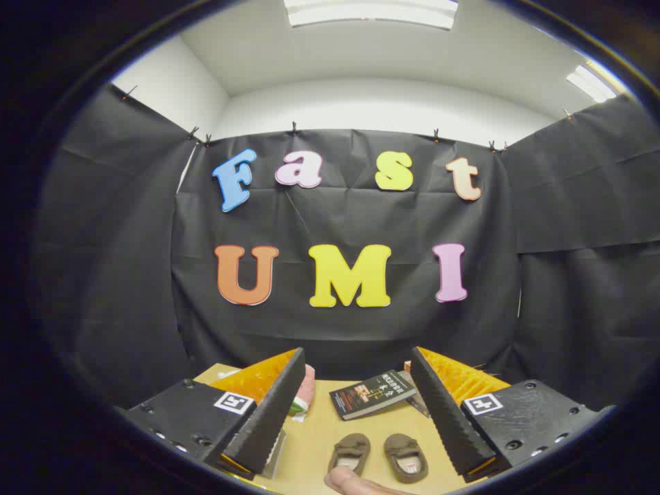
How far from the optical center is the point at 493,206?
930 millimetres

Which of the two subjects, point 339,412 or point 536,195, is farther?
point 536,195

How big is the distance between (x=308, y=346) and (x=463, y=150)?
1.472m

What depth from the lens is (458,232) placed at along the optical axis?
93.5 cm

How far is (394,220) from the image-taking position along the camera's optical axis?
0.979 metres

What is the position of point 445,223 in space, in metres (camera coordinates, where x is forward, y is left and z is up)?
(0.958, -0.552, 0.135)

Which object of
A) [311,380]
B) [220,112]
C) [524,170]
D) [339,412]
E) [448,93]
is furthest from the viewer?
[220,112]

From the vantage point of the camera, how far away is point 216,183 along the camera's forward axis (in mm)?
1085

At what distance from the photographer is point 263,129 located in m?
1.165

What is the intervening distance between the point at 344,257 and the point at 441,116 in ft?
4.097

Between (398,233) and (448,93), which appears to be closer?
(398,233)

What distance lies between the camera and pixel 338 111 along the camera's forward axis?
1.144 meters

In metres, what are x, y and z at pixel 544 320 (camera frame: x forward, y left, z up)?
(0.594, -0.964, -0.393)

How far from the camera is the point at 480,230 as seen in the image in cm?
91.0

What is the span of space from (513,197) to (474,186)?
27.1 cm

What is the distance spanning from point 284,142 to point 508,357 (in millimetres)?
1846

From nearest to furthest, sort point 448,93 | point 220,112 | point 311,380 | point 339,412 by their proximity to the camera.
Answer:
1. point 339,412
2. point 311,380
3. point 448,93
4. point 220,112

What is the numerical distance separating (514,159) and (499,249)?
67.6 cm

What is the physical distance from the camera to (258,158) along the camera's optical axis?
1091 millimetres

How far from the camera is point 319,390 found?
0.684 meters

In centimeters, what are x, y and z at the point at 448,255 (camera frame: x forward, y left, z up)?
(91.3, -53.9, -4.1)

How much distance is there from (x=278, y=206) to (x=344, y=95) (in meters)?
1.032

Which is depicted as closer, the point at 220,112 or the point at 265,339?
the point at 265,339
